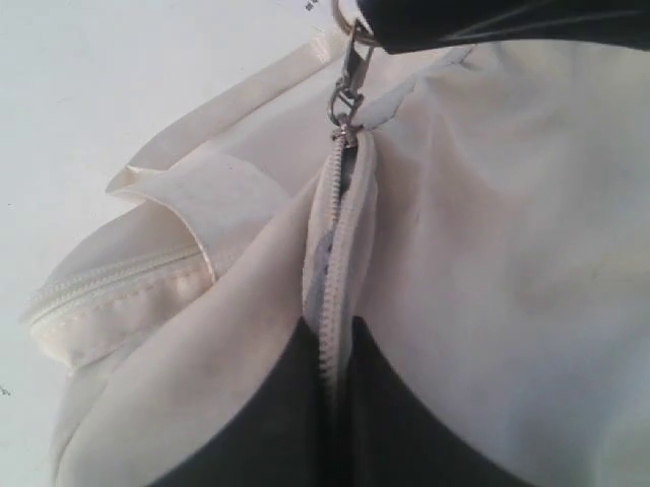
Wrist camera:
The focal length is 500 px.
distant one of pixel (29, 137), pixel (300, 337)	Pixel (29, 137).
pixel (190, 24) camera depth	35 cm.
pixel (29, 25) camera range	33 cm.
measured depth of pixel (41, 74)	32 cm.
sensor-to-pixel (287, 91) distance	32 cm.
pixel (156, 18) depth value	35 cm.
